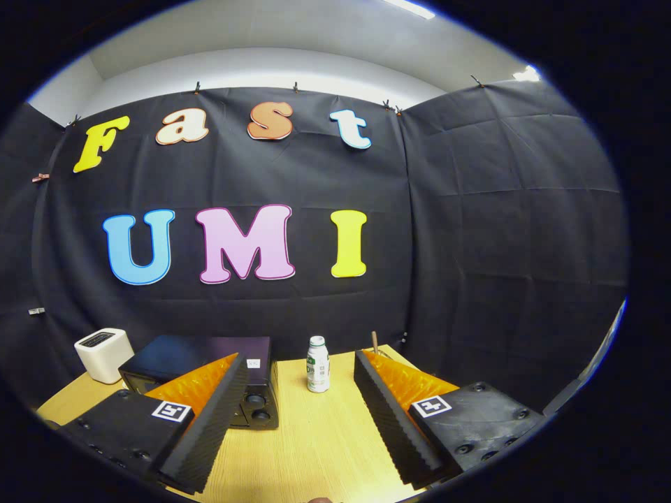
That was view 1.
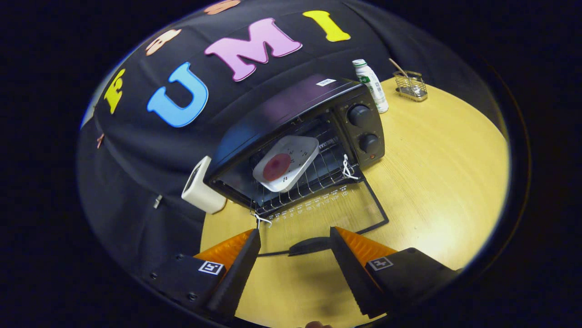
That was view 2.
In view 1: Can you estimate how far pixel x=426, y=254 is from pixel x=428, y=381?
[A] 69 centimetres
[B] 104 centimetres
B

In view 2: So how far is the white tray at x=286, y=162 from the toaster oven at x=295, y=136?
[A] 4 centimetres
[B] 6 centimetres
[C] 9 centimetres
C

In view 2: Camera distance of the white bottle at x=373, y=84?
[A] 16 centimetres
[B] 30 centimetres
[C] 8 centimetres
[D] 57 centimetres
B

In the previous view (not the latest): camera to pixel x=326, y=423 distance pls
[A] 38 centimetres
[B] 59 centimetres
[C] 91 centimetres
A

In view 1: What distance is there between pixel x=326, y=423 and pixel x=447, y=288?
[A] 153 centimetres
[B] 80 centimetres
B

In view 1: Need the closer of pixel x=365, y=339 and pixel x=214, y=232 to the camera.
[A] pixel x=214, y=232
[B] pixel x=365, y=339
A

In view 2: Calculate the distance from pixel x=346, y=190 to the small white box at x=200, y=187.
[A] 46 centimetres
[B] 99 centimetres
A

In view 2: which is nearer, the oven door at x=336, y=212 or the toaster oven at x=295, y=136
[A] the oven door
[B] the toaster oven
A

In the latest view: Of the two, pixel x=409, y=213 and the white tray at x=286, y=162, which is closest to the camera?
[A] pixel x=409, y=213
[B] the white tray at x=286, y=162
A

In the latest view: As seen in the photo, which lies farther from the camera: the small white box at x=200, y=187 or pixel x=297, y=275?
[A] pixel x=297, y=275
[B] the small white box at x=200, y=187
B

